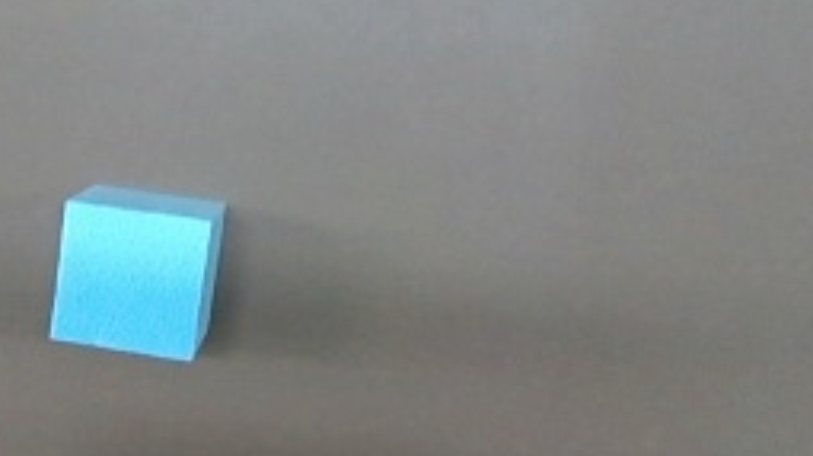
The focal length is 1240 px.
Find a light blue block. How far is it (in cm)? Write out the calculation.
Pixel: (138, 269)
Opposite edges: (63, 261), (214, 283)
Size in the image = √((214 - 63)² + (283 - 261)²) = 153 px
True size ≈ 6.3 cm
Depth = focal length · true size / size in the image = 1240 · 6.3 / 153 = 51.1 cm
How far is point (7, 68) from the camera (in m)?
0.56
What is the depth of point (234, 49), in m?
0.55
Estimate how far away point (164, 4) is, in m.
0.55
